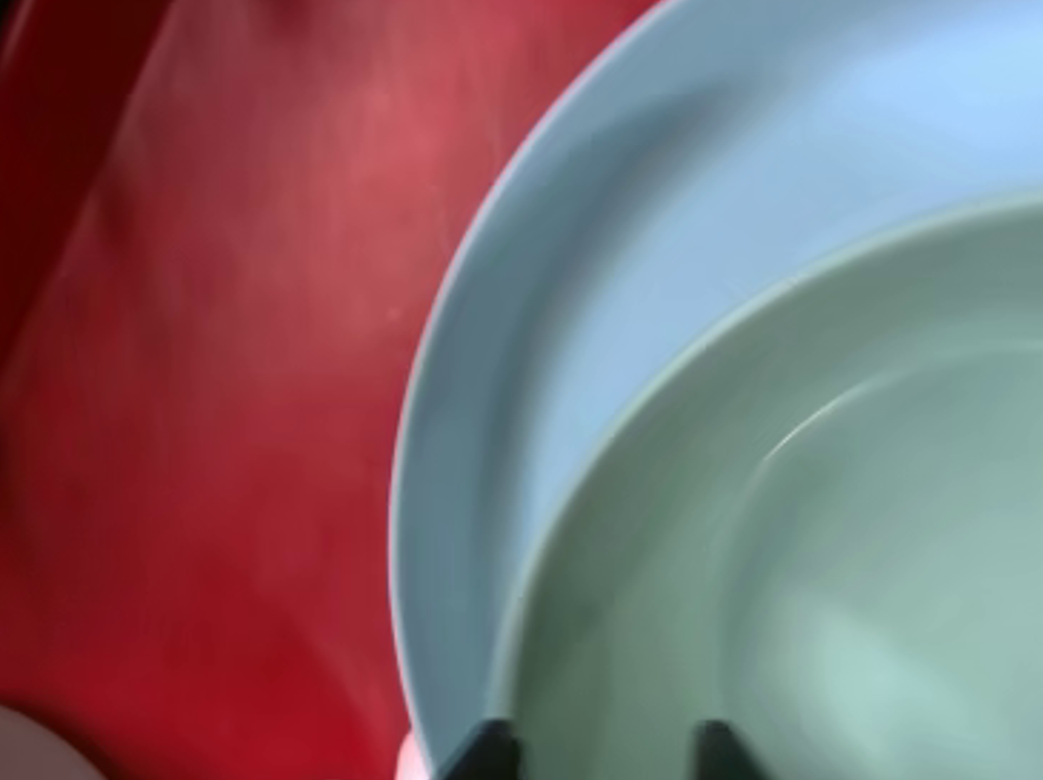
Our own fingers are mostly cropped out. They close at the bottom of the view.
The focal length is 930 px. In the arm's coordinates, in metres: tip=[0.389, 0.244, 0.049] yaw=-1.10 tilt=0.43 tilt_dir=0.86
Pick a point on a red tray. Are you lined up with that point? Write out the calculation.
Red tray: pixel (90, 544)
Spot straight below the gripper: (654, 656)
Offset right in the picture: about -0.107 m
Offset up in the picture: about 0.010 m
Picture right, in the arm's axes = (cos(yaw), sin(yaw)) = (cos(-1.10), sin(-1.10)) = (0.454, -0.891)
Picture up, in the arm's axes = (-sin(yaw), cos(yaw)) = (0.891, 0.454)
Move = offset right * picture right + offset up * picture up = -0.107 * (0.454, -0.891) + 0.010 * (0.891, 0.454) = (-0.040, 0.100) m
Target = tip + move = (0.389, 0.244) + (-0.040, 0.100) = (0.349, 0.344) m
Distance to move = sqrt((-0.040)^2 + 0.100^2) = 0.108 m
Lined up (within 0.02 m)? 0.108 >= 0.02, so no
